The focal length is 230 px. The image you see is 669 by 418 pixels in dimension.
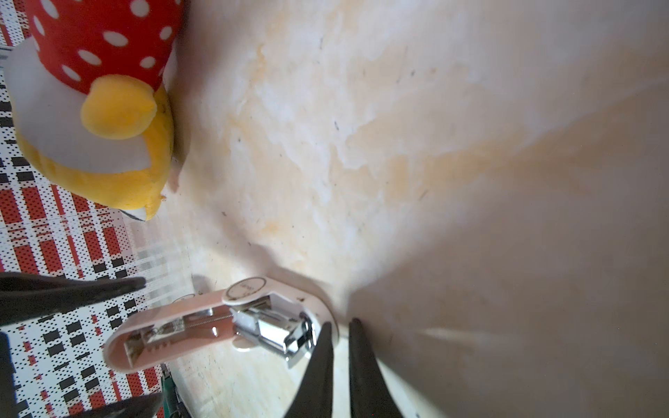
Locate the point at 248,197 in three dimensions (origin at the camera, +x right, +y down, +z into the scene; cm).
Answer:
(-5.2, -0.4, 13.4)

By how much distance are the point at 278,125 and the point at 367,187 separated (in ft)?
0.170

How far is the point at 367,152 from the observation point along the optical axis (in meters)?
0.076

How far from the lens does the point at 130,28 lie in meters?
0.115

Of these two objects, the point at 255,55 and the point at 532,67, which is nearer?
the point at 532,67

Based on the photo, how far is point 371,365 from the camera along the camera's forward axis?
70mm

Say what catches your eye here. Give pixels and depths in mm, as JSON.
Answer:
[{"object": "red-and-yellow plush toy", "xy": [101, 91], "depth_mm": 122}]

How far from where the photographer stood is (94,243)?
0.594 m

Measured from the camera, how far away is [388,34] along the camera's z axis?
0.211 ft

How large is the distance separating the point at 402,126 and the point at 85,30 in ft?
0.507

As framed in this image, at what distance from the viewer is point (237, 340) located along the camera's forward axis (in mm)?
125

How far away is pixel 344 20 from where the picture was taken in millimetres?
72

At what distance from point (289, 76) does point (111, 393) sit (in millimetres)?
909

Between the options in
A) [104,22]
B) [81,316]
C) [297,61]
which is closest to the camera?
[297,61]

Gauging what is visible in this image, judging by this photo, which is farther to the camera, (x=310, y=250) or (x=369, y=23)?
(x=310, y=250)

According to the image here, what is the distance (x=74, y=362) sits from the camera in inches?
22.01

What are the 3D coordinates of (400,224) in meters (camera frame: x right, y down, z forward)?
(0.019, 0.006, 0.074)

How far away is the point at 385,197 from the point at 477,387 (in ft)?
0.191
